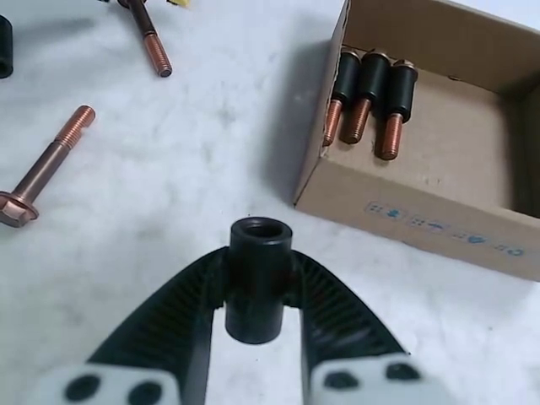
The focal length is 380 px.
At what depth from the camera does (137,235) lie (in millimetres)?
189

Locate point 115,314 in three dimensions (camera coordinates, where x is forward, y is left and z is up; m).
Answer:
(0.171, 0.073, -0.050)

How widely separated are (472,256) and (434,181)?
5.1 cm

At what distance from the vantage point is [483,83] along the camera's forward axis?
0.274 metres

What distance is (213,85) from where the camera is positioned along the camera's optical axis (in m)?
0.241

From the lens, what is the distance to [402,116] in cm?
23.7

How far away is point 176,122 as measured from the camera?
22.4cm

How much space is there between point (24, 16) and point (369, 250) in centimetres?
26.0

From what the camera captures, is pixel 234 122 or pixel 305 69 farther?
pixel 305 69

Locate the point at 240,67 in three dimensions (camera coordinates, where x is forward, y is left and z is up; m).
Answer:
(0.252, 0.025, 0.089)

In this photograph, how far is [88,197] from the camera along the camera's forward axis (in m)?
0.194

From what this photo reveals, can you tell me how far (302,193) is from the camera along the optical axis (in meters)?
0.196

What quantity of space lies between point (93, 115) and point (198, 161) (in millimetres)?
62

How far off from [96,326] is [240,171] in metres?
0.105

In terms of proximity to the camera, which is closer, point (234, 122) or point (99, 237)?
point (99, 237)

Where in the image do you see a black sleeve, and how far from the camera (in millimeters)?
(259,304), 124 millimeters

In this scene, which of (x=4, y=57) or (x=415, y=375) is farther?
(x=4, y=57)

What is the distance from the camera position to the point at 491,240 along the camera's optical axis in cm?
19.1
